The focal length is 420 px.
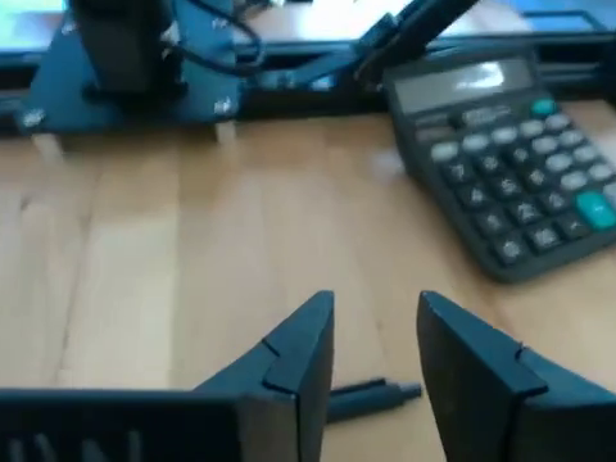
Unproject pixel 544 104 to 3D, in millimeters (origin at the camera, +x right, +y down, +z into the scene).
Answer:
(152, -81, 257)

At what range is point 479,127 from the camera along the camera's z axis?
245 millimetres

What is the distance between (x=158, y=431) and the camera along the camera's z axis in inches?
1.42

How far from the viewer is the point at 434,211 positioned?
24.2 centimetres

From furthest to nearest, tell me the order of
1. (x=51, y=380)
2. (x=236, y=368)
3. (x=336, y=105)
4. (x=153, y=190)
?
(x=336, y=105) > (x=153, y=190) > (x=51, y=380) > (x=236, y=368)

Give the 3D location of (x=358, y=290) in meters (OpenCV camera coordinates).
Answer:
(0.026, 0.030, 0.208)

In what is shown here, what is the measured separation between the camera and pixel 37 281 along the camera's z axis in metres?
0.21

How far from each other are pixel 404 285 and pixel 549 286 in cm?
7.8

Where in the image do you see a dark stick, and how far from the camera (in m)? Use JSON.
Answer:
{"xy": [366, 393], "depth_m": 0.171}

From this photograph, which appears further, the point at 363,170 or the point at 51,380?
the point at 363,170

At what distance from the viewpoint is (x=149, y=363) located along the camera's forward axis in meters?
0.18

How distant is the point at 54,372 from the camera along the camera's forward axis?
18.0 cm

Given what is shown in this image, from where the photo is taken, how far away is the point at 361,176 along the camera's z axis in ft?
0.85

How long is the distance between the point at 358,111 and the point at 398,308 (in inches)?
5.99

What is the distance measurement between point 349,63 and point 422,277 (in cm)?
14.4

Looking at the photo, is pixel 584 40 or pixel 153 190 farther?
pixel 584 40

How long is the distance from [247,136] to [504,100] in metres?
0.17

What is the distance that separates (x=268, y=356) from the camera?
0.223 feet
